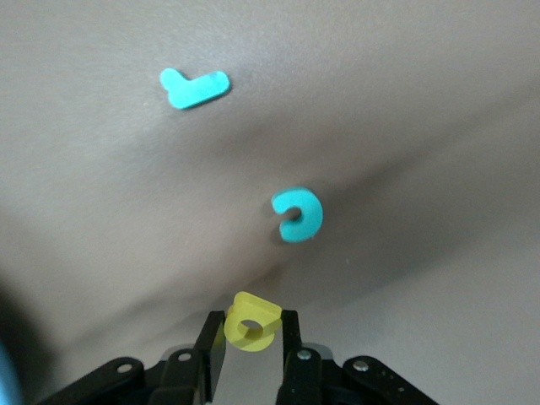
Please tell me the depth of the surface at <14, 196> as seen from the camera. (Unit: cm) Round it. 15
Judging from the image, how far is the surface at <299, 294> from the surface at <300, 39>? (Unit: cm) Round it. 12
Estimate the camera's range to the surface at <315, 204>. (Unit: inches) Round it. 6
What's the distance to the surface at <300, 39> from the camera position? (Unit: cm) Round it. 14
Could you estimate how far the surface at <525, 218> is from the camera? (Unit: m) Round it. 0.17
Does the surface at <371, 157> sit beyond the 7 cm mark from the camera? yes
